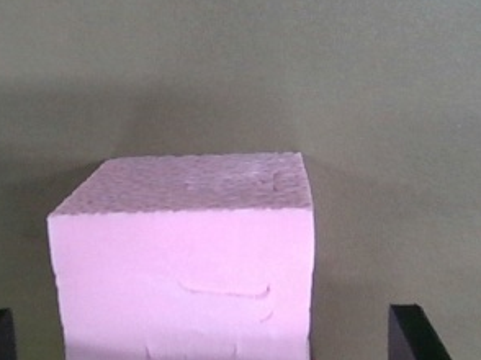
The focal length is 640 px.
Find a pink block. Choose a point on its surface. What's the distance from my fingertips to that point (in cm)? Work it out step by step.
Where the fingertips would meet: at (202, 318), depth ~ 16.4 cm
Pink block: at (184, 252), depth ~ 13.4 cm
Ahead = object depth - fingertip depth = 13.4 - 16.4 = -3.0 cm
Right of the fingertips ~ -0.2 cm
Down from the fingertips ~ -2.5 cm
Total distance = sqrt(ahead**2 + right**2 + down**2) = sqrt((-3.0)**2 + (-0.2)**2 + (-2.5)**2) = 3.9 cm
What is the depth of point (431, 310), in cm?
19.7
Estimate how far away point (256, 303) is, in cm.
13.4
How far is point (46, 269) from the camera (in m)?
0.199
